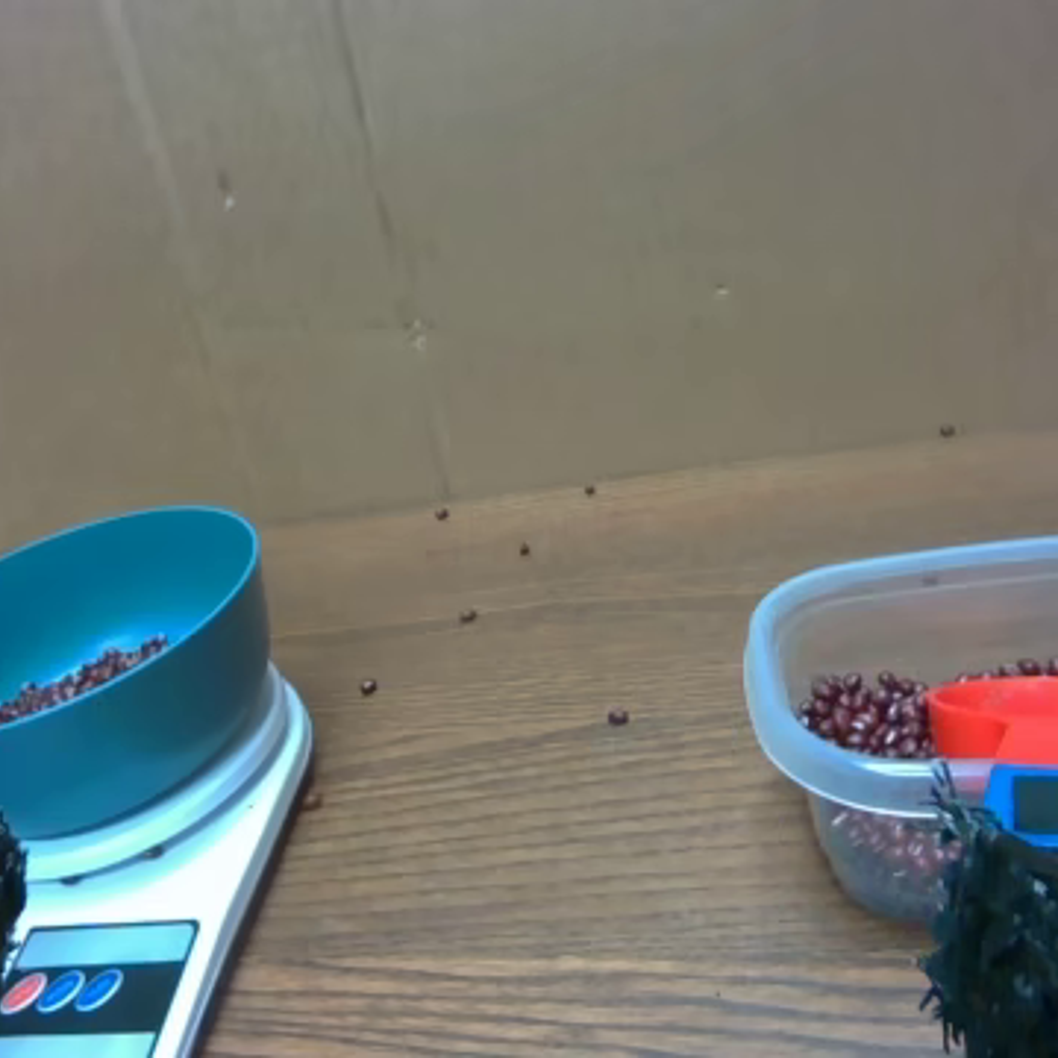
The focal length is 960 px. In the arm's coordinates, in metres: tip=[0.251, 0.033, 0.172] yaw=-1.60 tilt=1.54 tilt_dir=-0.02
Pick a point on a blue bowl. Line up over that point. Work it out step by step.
Blue bowl: at (148, 574)
Going straight down, the gripper lands: below the picture
Error right in the picture ≈ -0.193 m
Error up in the picture ≈ 0.326 m
Picture right, in the arm's axes = (cos(yaw), sin(yaw)) = (cos(-1.60), sin(-1.60)) = (-0.029, -1.000)
Picture up, in the arm's axes = (-sin(yaw), cos(yaw)) = (1.000, -0.029)
Move = error right × picture right + error up × picture up = -0.193 × (-0.029, -1.000) + 0.326 × (1.000, -0.029) = (0.332, 0.184) m
Target = tip + move = (0.251, 0.033) + (0.332, 0.184) = (0.583, 0.217) m
Distance to move = √(0.332² + 0.184²) = 0.380 m
Lined up to begin with (within 0.02 m)? 0.380 ≥ 0.02, so no
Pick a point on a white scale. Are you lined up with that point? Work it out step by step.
White scale: at (148, 883)
Going straight down, the gripper lands: below the picture
Error right in the picture ≈ -0.160 m
Error up in the picture ≈ 0.177 m
Picture right, in the arm's axes = (cos(yaw), sin(yaw)) = (cos(-1.60), sin(-1.60)) = (-0.029, -1.000)
Picture up, in the arm's axes = (-sin(yaw), cos(yaw)) = (1.000, -0.029)
Move = error right × picture right + error up × picture up = -0.160 × (-0.029, -1.000) + 0.177 × (1.000, -0.029) = (0.182, 0.155) m
Target = tip + move = (0.251, 0.033) + (0.182, 0.155) = (0.433, 0.188) m
Distance to move = √(0.182² + 0.155²) = 0.239 m
Lined up (within 0.02 m)? 0.239 ≥ 0.02, so no
